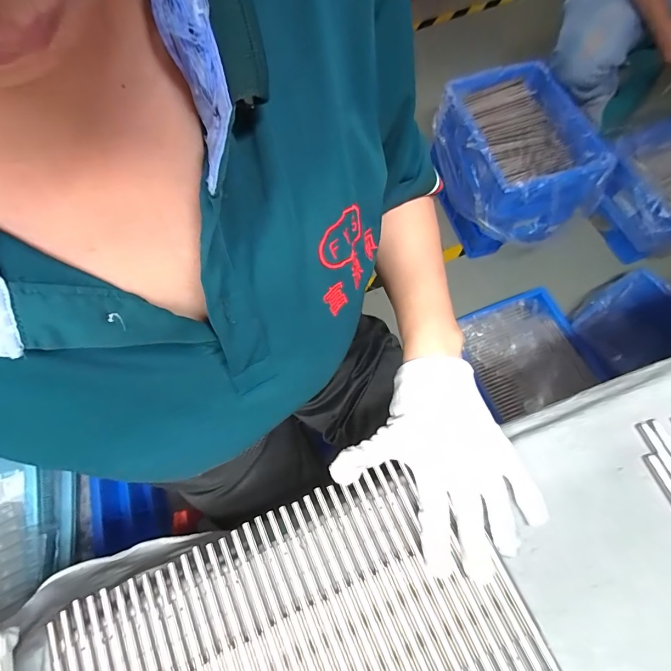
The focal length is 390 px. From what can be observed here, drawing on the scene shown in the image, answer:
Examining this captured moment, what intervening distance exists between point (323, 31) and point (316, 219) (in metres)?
0.087

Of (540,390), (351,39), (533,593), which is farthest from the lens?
(540,390)

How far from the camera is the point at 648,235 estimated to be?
3.526ft

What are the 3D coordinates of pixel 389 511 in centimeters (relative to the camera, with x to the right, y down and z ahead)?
(4.2, 13.7, 30.0)

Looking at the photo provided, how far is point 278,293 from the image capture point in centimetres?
22.0

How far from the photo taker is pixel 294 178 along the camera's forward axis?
0.199 m

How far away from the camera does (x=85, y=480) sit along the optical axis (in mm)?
733

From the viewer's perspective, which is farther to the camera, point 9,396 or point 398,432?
point 398,432

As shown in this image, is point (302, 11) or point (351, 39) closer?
point (302, 11)

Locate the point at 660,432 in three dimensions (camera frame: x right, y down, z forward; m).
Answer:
(0.267, 0.080, 0.323)

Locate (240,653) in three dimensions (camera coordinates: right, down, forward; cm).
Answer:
(-6.6, 22.1, 26.6)

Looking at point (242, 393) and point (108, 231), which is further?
point (242, 393)

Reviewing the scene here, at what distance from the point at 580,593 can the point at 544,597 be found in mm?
27

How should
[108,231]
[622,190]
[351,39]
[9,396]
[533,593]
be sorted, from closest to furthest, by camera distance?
[108,231] < [9,396] < [351,39] < [533,593] < [622,190]

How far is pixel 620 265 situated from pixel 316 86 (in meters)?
1.298

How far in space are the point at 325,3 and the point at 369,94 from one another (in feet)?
0.182

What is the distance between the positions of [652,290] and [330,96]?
3.930 ft

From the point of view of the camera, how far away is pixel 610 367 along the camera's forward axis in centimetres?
96.8

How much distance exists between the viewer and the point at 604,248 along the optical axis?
119.7 cm

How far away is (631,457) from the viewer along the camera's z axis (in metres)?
0.317

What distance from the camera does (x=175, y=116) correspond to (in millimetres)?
160

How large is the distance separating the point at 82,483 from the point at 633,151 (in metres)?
1.650

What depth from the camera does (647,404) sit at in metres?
0.332
